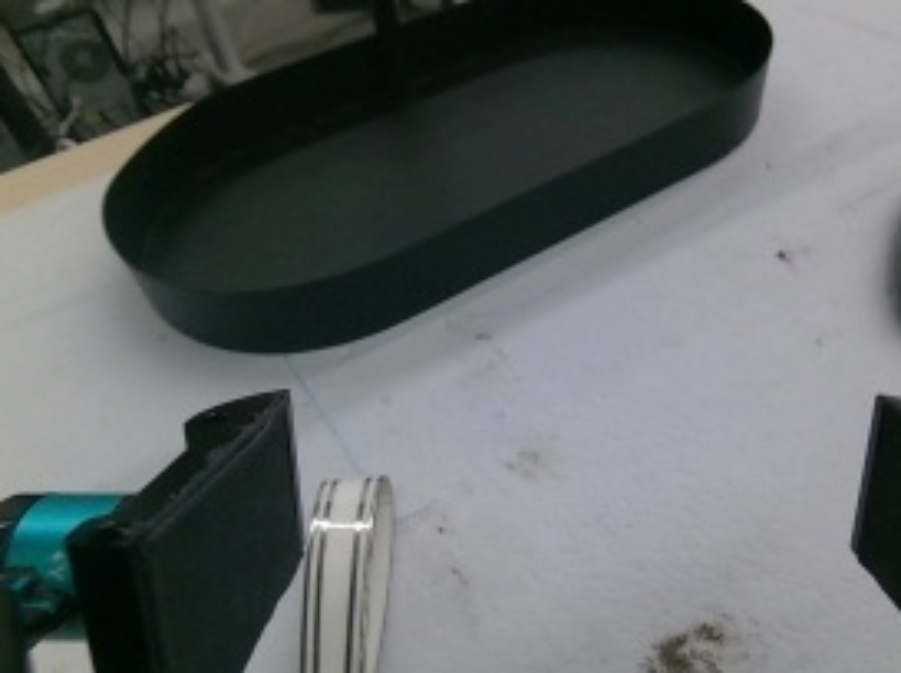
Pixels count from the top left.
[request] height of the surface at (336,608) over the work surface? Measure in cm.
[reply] 1.8
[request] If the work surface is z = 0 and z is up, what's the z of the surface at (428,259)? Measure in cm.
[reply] 2.2
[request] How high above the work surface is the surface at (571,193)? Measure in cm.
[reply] 2.0
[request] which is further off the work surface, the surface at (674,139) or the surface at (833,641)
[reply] surface at (674,139)
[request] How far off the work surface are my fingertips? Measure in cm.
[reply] 8.6
